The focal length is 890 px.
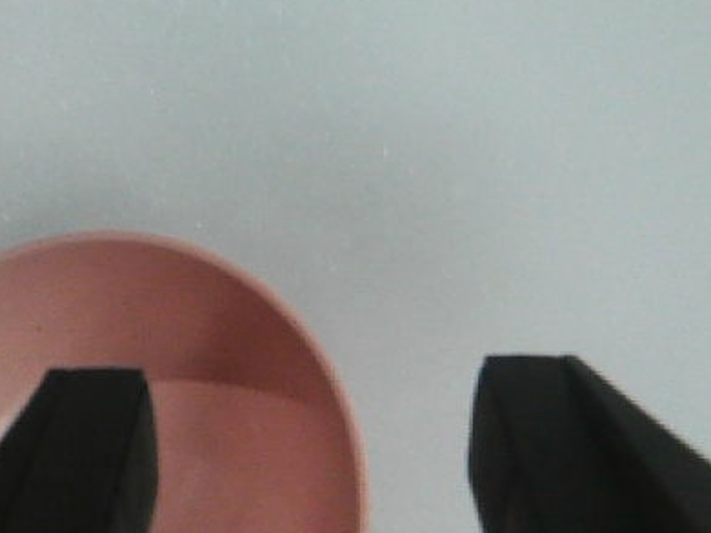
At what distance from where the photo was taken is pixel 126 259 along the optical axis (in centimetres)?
23.9

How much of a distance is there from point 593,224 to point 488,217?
3.4 centimetres

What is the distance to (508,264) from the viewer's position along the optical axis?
0.962 ft

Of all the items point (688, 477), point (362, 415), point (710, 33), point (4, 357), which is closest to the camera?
point (688, 477)

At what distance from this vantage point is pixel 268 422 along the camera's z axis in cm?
26.7

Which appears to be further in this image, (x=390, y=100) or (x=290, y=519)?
(x=390, y=100)

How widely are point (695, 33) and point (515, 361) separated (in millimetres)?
235

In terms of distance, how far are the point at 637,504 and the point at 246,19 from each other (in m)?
0.243

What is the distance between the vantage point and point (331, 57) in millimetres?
298

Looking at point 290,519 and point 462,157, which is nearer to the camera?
point 290,519

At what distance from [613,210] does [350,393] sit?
0.104 meters

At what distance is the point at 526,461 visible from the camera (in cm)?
9.6

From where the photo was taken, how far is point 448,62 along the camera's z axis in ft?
0.985

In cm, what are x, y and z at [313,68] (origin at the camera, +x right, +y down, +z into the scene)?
(-1.4, -6.7, 29.7)

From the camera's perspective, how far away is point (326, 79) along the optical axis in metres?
0.296

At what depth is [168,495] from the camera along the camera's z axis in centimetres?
26.7

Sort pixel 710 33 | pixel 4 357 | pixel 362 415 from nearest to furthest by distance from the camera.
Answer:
pixel 4 357, pixel 362 415, pixel 710 33

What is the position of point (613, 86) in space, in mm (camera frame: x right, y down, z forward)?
(86, -60, 303)

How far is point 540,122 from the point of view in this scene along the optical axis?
0.300 meters

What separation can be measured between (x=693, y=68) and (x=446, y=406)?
140 mm

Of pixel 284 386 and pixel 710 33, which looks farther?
pixel 710 33

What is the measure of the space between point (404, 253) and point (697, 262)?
3.66 inches

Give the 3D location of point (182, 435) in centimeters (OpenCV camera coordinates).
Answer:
(-5.1, 5.0, 26.7)
